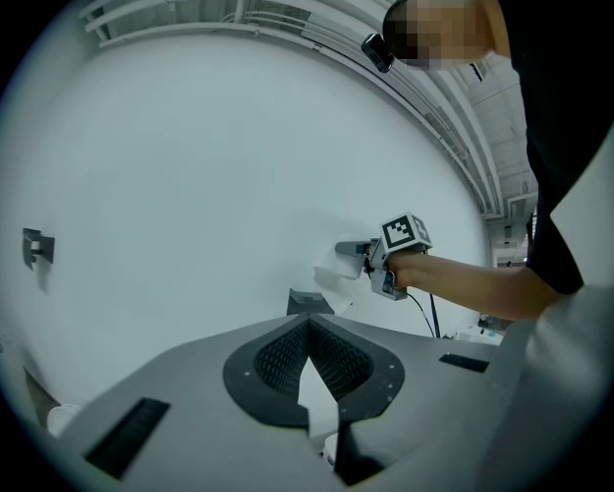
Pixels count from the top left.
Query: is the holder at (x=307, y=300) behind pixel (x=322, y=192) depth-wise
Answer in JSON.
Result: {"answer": false}
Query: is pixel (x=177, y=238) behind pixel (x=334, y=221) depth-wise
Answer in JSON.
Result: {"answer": false}
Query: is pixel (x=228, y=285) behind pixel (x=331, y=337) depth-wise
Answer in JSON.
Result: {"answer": true}
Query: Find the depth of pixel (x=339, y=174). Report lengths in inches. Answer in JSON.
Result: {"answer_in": 21.0}
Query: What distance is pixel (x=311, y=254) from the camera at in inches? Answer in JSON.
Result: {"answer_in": 18.3}
